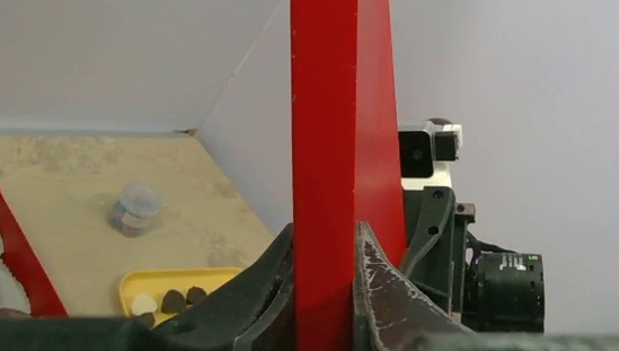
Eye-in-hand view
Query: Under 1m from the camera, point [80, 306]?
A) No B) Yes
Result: B) Yes
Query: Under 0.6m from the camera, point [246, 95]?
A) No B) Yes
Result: A) No
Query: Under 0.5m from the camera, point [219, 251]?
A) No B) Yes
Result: A) No
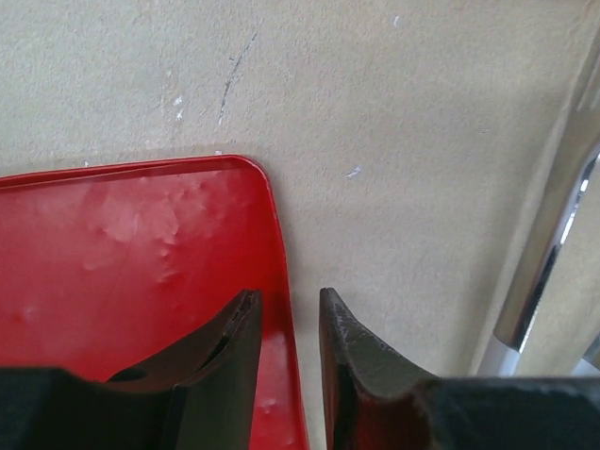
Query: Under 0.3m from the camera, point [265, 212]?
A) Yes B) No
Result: A) Yes
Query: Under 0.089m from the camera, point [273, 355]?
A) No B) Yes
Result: A) No
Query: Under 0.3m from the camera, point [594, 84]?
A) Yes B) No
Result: A) Yes
